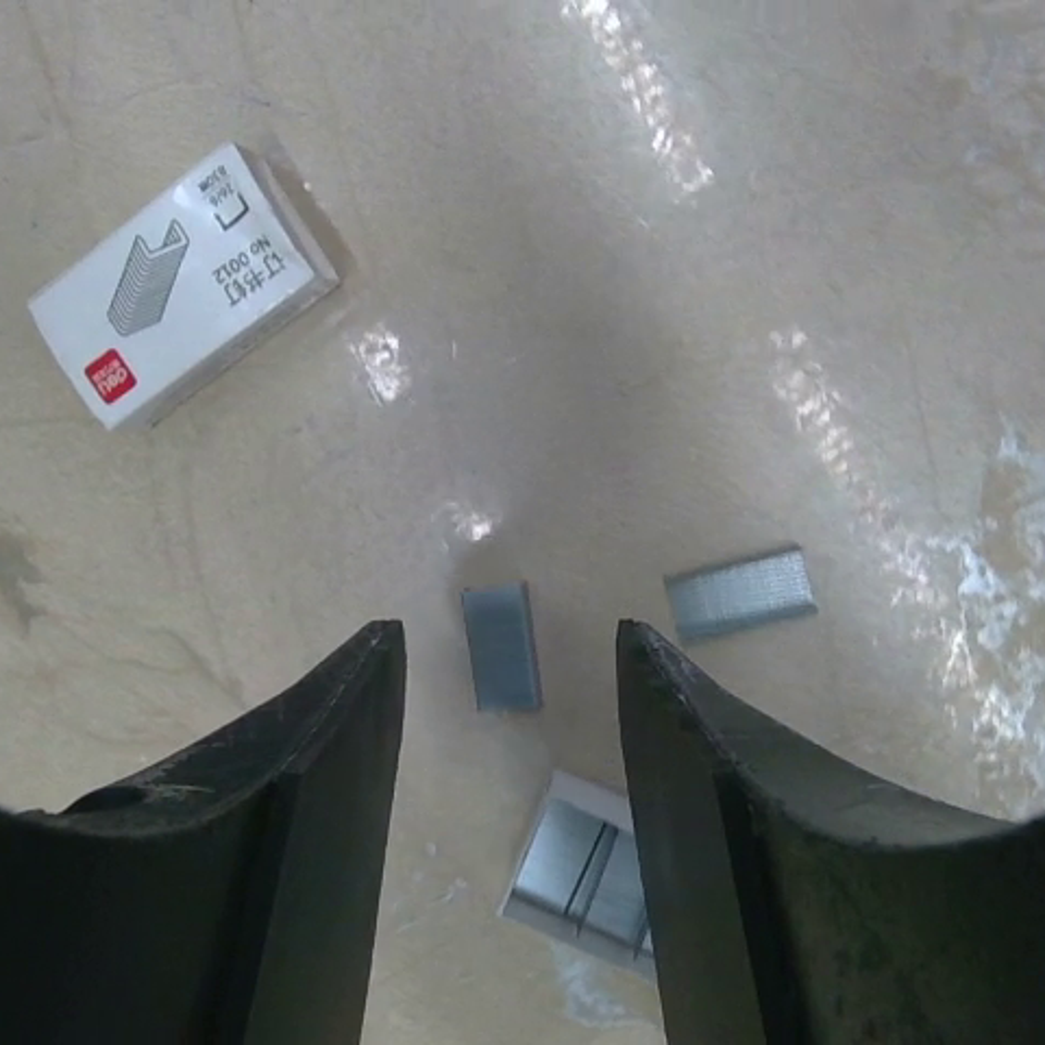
length of the white box = 5.5 cm
the white box camera depth = 16.0 cm
